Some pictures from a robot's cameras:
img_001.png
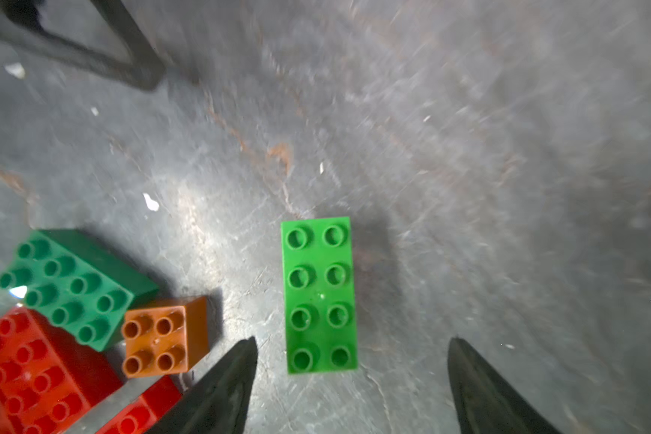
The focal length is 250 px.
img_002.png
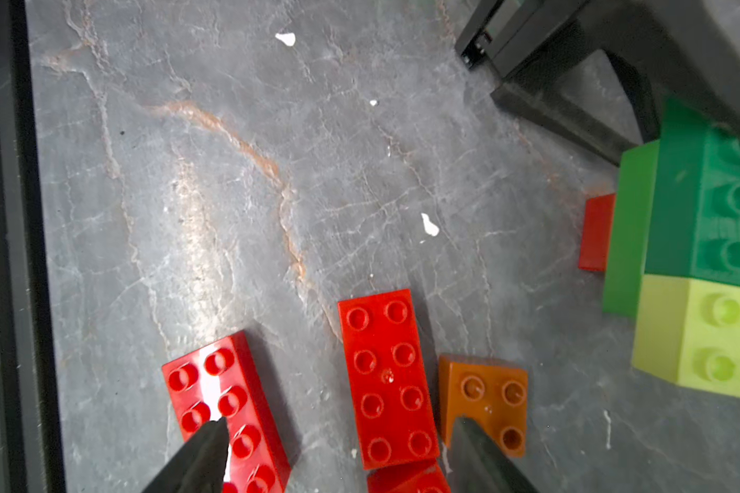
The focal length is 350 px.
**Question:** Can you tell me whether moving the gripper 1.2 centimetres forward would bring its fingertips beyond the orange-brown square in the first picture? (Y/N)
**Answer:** N.

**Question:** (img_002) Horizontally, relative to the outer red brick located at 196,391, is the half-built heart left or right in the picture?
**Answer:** Right.

